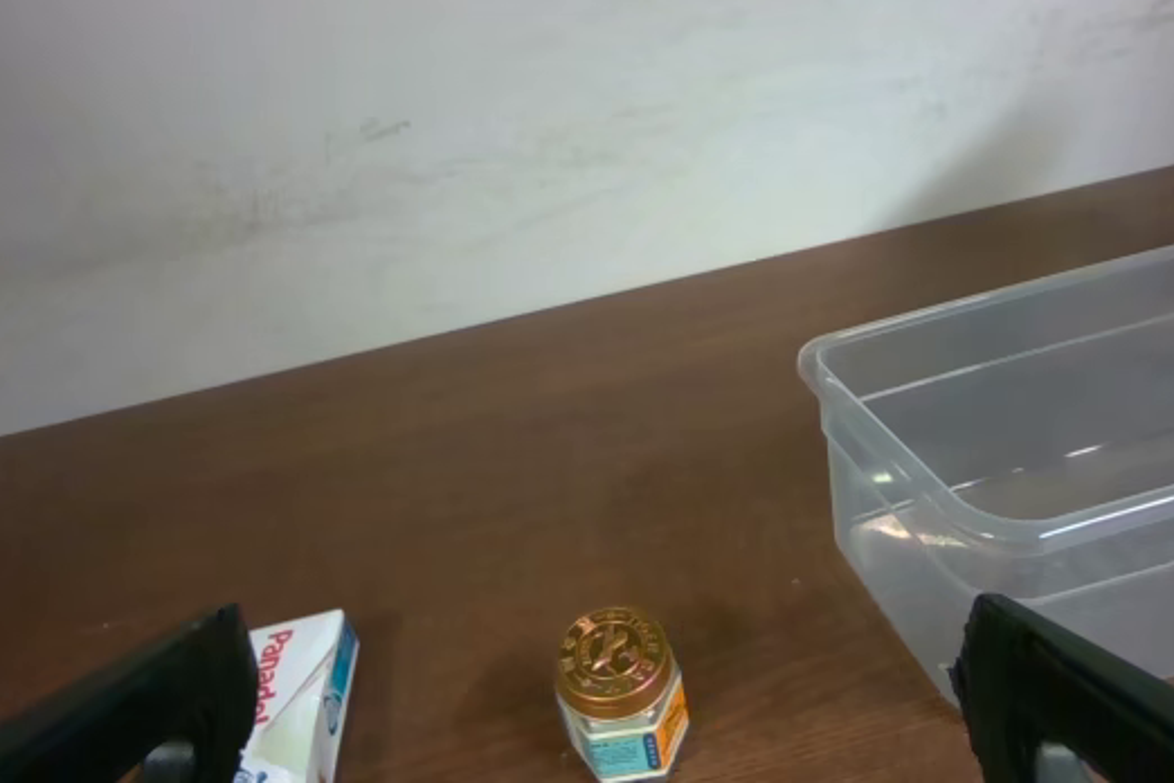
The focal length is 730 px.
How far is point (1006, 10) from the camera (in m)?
0.591
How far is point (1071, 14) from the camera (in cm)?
60.2
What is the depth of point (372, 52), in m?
0.523
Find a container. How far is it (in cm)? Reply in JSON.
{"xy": [619, 673], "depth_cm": 23.6}
